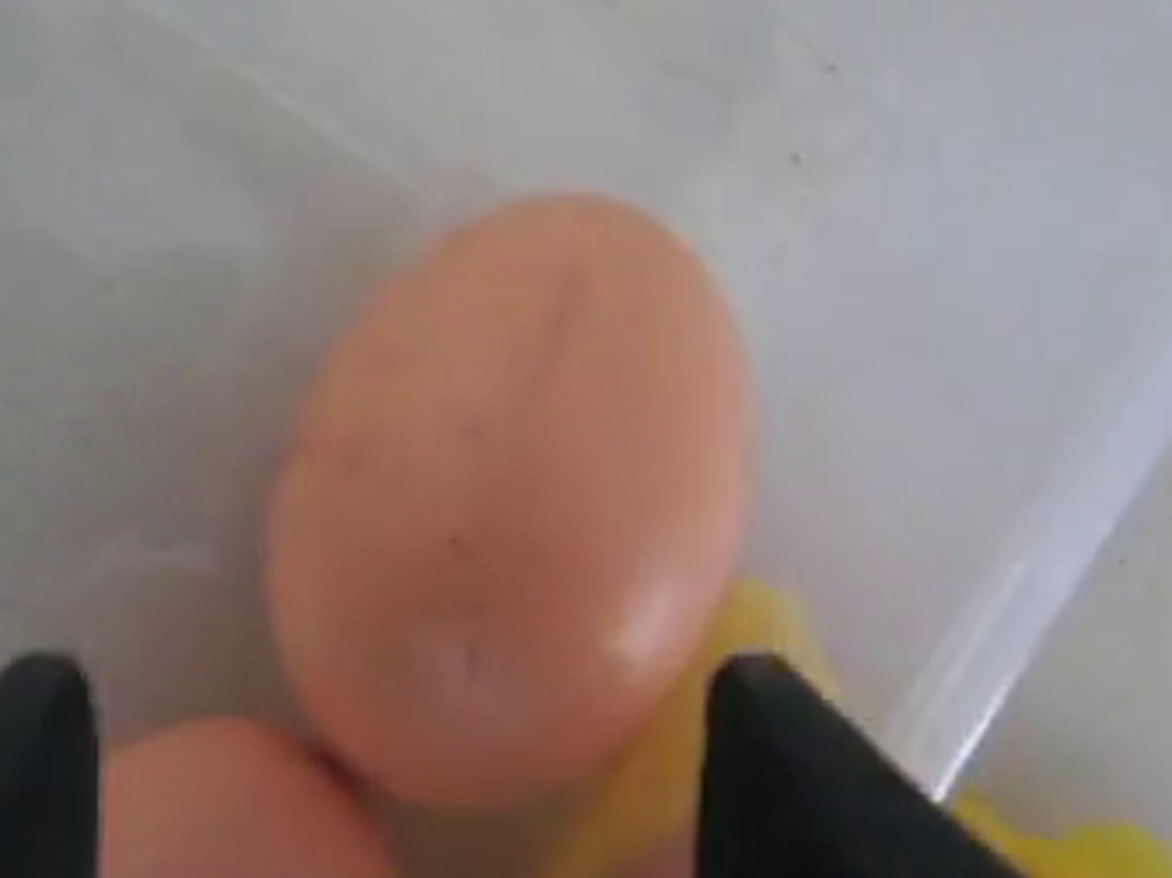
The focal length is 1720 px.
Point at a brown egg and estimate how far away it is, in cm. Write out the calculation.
Location: (512, 498)
Edge pixels: (374, 774), (652, 217)
Span in the image = sqrt((652 - 374)^2 + (774 - 217)^2) = 623 px
Real span: about 5.6 cm
Depth = focal length * real span / span in the image = 1720 * 5.6 / 623 = 15.5 cm
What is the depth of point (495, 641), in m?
0.144
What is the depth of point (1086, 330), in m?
0.203
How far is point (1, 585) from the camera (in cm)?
17.3
